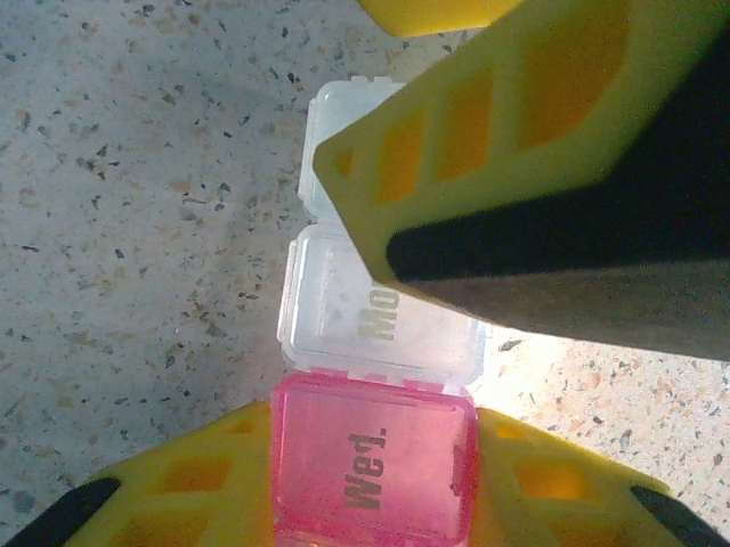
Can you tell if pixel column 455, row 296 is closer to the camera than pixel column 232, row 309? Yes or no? Yes.
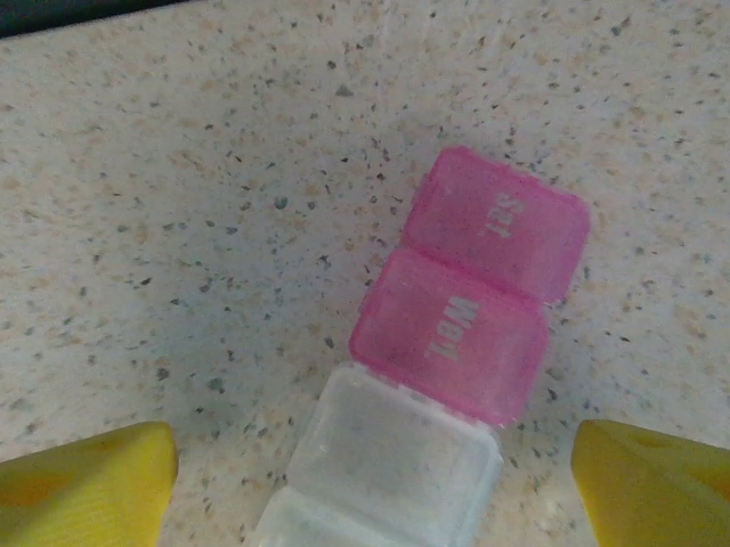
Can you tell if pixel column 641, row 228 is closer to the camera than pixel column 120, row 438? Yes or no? No.
